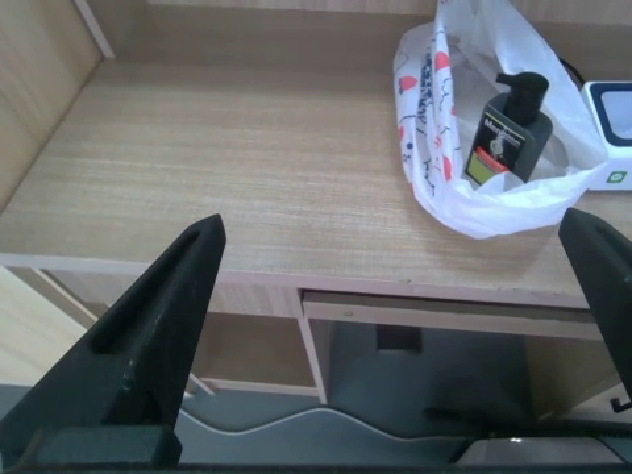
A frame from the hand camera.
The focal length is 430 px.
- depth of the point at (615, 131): 41.8cm
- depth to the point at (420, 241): 42.1cm
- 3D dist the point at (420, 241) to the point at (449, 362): 68.7cm
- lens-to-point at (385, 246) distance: 41.9cm
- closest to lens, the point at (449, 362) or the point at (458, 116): the point at (458, 116)
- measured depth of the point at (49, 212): 46.2cm
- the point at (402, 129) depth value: 45.5cm
